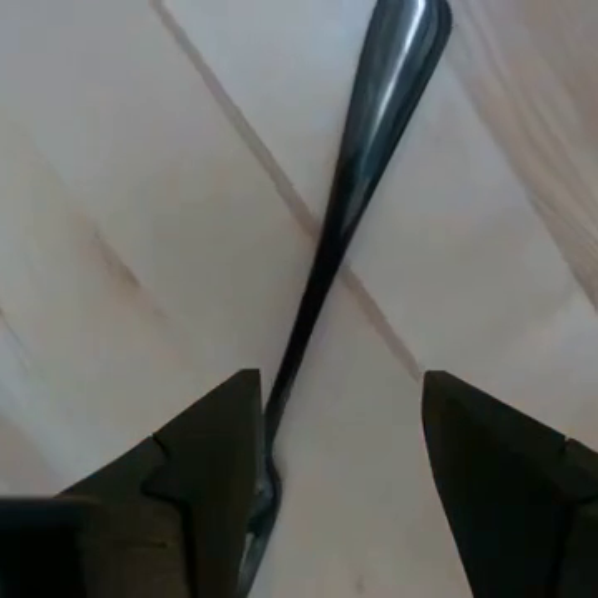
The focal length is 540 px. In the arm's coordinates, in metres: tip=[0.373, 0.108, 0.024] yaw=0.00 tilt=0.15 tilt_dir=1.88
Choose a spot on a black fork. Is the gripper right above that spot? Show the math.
Black fork: at (336, 215)
Going straight down, the gripper lands at: (337, 353)
Error right in the picture ~ -0.001 m
Error up in the picture ~ 0.034 m
Picture right, in the arm's axes = (cos(yaw), sin(yaw)) = (cos(0.00), sin(0.00)) = (1.000, 0.000)
Picture up, in the arm's axes = (-sin(yaw), cos(yaw)) = (0.000, 1.000)
Move = error right * picture right + error up * picture up = -0.001 * (1.000, 0.000) + 0.034 * (0.000, 1.000) = (-0.001, 0.034) m
New position = tip + move = (0.373, 0.108) + (-0.001, 0.034) = (0.372, 0.142) m
Length of the move = sqrt((-0.001)**2 + 0.034**2) = 0.034 m
Lined up (within 0.02 m)? 0.034 >= 0.02, so no
